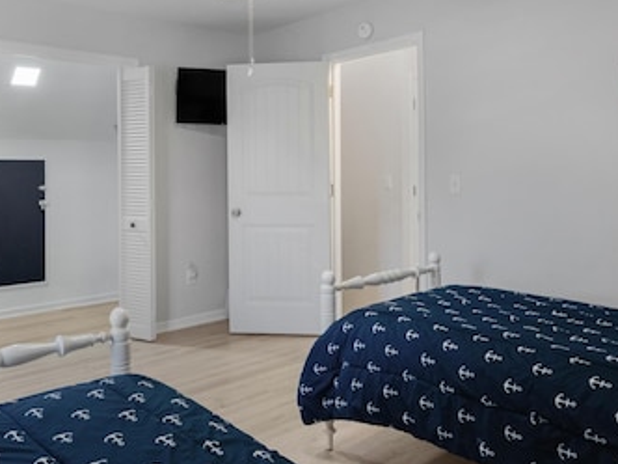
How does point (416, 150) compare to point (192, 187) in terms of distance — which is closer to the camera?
point (416, 150)

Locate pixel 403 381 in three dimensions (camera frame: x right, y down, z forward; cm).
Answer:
(35, 57, 227)

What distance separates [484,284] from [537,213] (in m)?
0.54

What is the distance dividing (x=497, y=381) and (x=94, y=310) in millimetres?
4210

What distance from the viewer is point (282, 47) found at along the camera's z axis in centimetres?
463

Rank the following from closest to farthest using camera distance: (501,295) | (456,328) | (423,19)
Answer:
(456,328), (501,295), (423,19)

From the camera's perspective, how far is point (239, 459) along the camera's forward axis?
4.17ft

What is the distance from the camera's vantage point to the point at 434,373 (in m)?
2.19

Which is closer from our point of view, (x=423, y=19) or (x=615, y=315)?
(x=615, y=315)

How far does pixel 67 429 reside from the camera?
53.2 inches

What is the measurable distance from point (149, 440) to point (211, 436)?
0.47ft

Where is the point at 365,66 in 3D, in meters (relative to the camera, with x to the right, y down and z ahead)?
(0.50, -1.51, 4.99)

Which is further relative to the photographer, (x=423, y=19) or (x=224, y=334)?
(x=224, y=334)

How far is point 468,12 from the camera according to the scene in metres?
3.44

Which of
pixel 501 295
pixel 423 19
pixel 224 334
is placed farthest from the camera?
pixel 224 334

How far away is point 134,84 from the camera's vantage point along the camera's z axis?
412cm

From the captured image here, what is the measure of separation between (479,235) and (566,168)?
0.64 metres

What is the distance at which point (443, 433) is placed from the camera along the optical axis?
216 centimetres

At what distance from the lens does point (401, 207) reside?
4.88m

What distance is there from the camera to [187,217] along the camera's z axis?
4646mm

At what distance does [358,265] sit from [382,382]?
294 cm

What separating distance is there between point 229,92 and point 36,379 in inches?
99.2

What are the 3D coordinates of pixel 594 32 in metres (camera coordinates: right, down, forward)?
(1.47, -1.05, 2.97)
